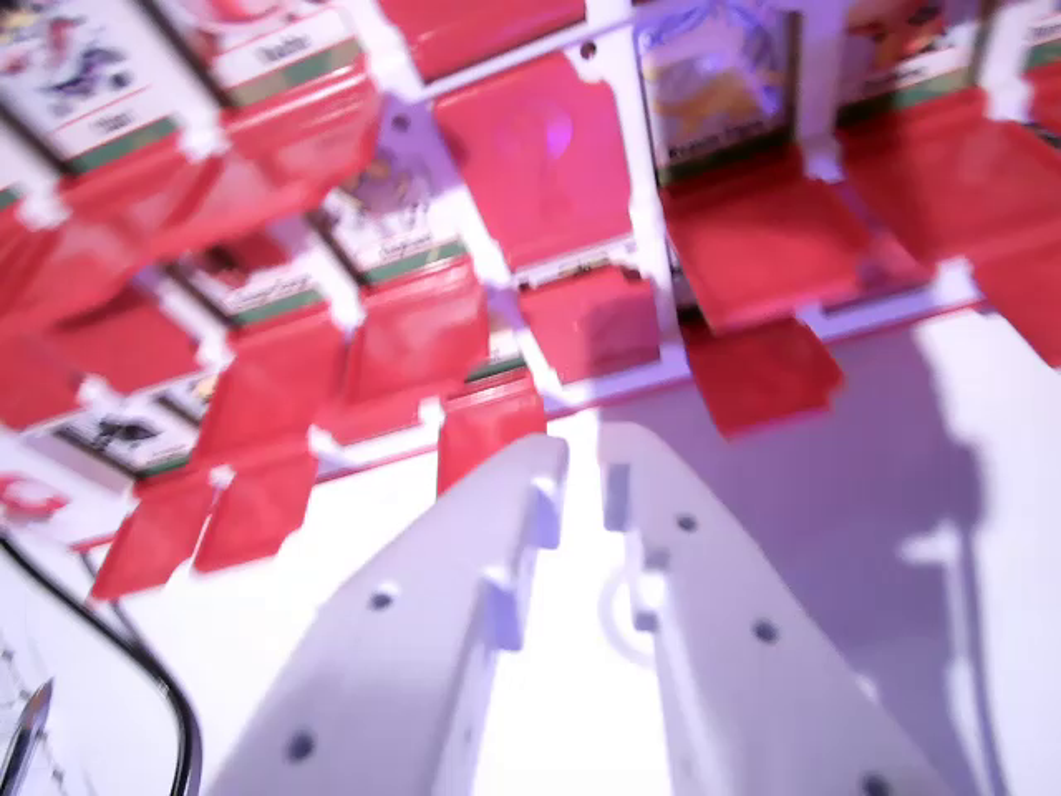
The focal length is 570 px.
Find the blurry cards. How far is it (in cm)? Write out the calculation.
Position in the image: (705, 83)
Opposite edges: (645, 93), (788, 68)
Size in pixels = √((788 − 645)² + (93 − 68)²) = 145 px
Physical size ≈ 2.3 cm
Depth = focal length × physical size / size in pixels = 570 × 2.3 / 145 = 9.0 cm
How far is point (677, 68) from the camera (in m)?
0.09
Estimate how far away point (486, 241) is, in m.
0.11
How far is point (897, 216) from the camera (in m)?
0.09
